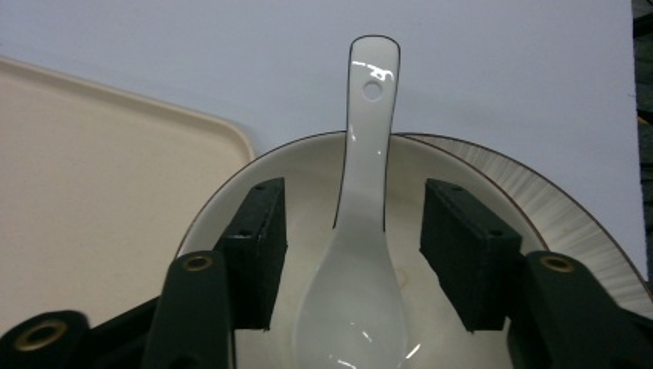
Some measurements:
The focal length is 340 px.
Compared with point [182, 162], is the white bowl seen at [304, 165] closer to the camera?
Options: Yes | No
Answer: Yes
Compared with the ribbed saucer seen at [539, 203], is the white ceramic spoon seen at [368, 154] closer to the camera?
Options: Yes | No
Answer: Yes
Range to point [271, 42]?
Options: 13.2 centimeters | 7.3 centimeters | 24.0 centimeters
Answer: 24.0 centimeters
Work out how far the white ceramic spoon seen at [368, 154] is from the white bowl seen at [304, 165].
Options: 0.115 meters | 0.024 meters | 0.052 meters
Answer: 0.024 meters
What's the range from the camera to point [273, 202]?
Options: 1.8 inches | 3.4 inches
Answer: 3.4 inches
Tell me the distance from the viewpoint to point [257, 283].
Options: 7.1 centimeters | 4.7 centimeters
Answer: 7.1 centimeters
